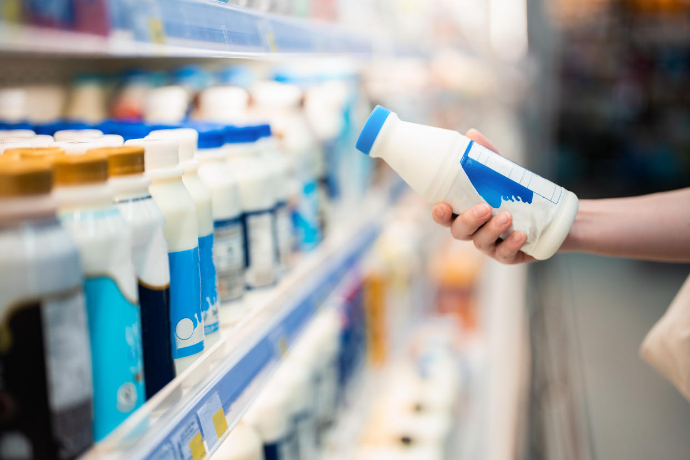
The gold bottle cap at (123, 159) lies at a distance from the price tag at (213, 420) of about 22.1 cm.
The bottle with gold cap at (103, 285) appears at a camera distance of 63.7 cm.
From the camera's viewpoint, the farther of the price tag at (213, 420) and the spot at (621, 245) is the spot at (621, 245).
The distance from the camera to the white bottle cap at (159, 156) comes out to 72.7 cm.
The estimated depth of the gold bottle cap at (123, 159) from the camera is 66.8 cm.
From where the picture was taken, the spot at (272, 347) is about 90.0 cm away.
The distance between the lens and the spot at (108, 344) is 64.6 cm.
The range from the camera to the spot at (234, 252) is 88.2 cm.
